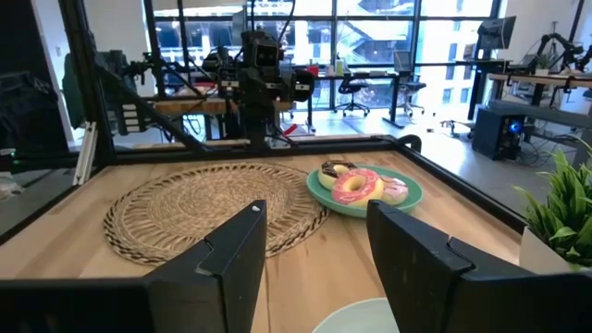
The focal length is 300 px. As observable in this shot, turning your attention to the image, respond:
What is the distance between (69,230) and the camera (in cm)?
44.3

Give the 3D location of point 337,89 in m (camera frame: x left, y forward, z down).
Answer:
(-0.603, 4.285, -1.087)

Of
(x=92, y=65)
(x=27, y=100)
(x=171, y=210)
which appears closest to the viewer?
(x=171, y=210)

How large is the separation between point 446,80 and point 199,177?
4.43m

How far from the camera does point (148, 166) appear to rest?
702mm

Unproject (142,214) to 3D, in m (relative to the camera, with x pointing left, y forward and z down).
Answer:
(0.245, 0.484, 0.078)

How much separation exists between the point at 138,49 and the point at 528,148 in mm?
4047

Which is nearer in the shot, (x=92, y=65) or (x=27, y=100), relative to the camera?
(x=92, y=65)

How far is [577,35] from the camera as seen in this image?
304.2cm

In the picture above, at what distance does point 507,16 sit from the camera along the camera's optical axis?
3605 millimetres

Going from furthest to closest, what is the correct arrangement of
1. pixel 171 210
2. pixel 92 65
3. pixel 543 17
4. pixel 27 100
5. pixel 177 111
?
pixel 543 17 → pixel 177 111 → pixel 27 100 → pixel 92 65 → pixel 171 210

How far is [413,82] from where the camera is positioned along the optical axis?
4.24 m

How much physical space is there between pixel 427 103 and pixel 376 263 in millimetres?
4730

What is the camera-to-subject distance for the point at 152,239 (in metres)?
0.42

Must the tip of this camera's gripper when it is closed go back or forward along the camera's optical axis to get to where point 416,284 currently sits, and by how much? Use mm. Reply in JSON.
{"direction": "back", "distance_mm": 36}

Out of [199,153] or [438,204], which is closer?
[438,204]

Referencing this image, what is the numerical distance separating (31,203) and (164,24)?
306.9 centimetres

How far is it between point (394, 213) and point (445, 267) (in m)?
0.03

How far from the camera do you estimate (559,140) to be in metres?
2.90

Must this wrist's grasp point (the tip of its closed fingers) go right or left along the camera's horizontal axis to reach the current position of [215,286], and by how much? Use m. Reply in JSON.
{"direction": "left", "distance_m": 0.025}

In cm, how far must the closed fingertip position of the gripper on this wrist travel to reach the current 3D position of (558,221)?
27.3

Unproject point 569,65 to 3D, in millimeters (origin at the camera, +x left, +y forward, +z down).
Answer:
(-2547, 2768, -932)

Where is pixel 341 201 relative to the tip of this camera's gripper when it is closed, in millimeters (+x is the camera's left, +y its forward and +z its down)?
(-63, 361, 36)

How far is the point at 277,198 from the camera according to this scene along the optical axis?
53.9 cm

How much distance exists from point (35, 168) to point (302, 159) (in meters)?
0.64

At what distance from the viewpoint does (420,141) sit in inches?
31.53
